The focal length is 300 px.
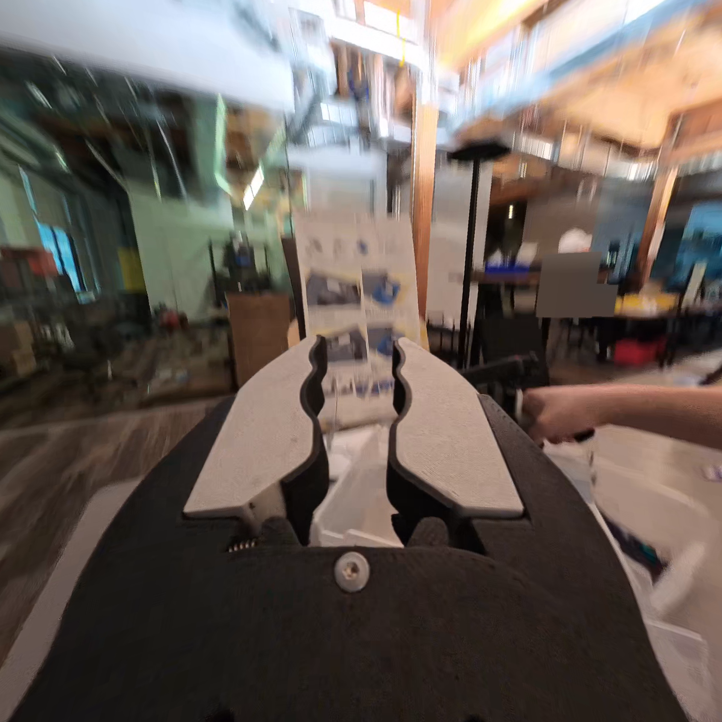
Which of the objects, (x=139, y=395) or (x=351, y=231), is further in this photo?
(x=139, y=395)

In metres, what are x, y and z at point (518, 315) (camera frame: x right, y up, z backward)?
(0.696, 0.200, -1.339)

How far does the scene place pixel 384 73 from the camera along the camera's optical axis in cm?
289.6

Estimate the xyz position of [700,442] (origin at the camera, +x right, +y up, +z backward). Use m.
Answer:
(0.344, -0.083, -0.306)

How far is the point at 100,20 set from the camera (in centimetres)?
186.7

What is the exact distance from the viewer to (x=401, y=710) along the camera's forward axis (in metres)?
0.037

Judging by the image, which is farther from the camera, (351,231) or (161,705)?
(351,231)

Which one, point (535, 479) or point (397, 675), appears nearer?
point (397, 675)

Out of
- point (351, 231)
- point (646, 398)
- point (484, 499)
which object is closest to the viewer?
point (484, 499)

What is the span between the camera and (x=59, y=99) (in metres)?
2.913

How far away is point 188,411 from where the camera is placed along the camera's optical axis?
2651mm

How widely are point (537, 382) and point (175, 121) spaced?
459.0 cm

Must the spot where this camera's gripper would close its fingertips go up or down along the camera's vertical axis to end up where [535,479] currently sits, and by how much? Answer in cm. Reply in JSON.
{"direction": "down", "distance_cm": 3.6}

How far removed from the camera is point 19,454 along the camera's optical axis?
2.001 meters

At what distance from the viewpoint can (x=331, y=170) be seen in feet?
12.830

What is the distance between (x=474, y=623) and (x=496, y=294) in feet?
11.693

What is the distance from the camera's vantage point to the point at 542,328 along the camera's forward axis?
3366 mm

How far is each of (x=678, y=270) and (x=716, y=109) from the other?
2.146 metres

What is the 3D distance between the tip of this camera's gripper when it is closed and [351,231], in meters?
0.591

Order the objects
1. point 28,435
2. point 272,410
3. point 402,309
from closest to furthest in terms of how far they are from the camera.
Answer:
point 272,410, point 402,309, point 28,435

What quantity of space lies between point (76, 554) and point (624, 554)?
870 mm

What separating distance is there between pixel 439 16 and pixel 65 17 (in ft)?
8.679

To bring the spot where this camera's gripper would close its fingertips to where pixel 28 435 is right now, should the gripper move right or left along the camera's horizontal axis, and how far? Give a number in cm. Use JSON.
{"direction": "left", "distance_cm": 245.9}

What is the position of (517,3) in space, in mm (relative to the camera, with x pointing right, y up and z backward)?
(1055, 2400, -2036)

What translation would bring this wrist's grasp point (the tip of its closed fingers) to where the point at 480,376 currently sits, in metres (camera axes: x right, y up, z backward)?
(0.162, -0.030, -0.268)

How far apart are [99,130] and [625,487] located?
6521mm

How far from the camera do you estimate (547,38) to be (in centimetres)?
219.9
